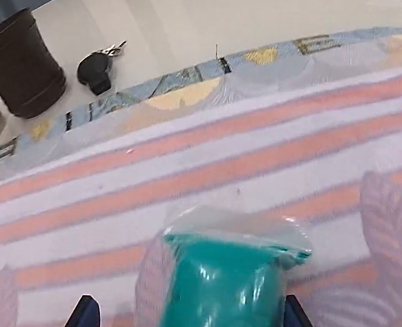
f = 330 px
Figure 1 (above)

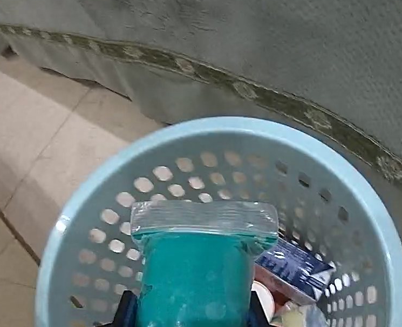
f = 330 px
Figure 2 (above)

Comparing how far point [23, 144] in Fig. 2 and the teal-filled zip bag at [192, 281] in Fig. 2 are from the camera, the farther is point [23, 144] in Fig. 2.
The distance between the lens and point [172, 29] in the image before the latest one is 322 mm.
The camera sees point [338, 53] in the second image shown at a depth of 207 mm.
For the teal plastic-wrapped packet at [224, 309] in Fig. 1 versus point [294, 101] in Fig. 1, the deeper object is point [294, 101] in Fig. 1.
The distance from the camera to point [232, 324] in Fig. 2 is 89 mm.
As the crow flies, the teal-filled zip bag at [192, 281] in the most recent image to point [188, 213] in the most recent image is 26 mm.
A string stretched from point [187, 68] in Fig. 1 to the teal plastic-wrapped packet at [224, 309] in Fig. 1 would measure 202 mm.
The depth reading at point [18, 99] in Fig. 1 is 277 mm.
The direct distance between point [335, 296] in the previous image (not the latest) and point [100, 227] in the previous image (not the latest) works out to 118 mm.
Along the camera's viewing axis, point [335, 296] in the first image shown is 111 mm out.
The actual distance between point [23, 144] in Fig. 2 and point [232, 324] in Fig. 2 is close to 772 mm.
